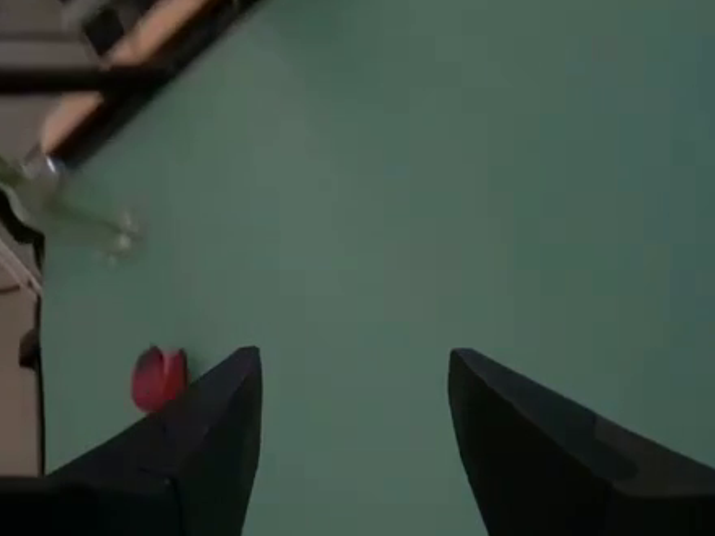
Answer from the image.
> The spot at <272, 111> and the spot at <309, 306>: which of them is farther from the lens?
The spot at <272, 111>.
> What's the range from the camera to the spot at <265, 453>?
~33 cm.
> I'm trying to tell which is farther from the camera, the spot at <294, 41> or the spot at <556, 434>.
The spot at <294, 41>.
> the depth at the spot at <382, 134>?
~38 cm.
> Give me the range from the camera to the spot at <541, 512>.
~7 cm.
> Please give distance of the spot at <294, 41> from the spot at <309, 306>.
~25 cm.
